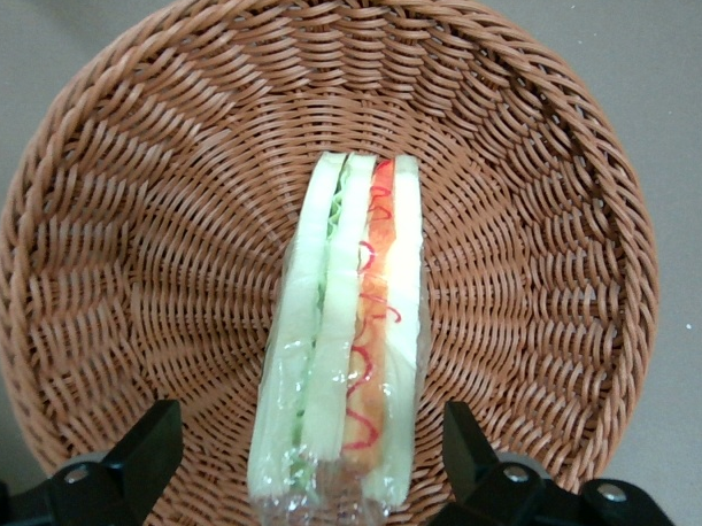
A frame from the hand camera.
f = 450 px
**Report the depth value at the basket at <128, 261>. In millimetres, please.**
233 millimetres

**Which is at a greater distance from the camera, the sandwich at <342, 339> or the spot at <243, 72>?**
The spot at <243, 72>

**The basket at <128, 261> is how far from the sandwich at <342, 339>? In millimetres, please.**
144 millimetres

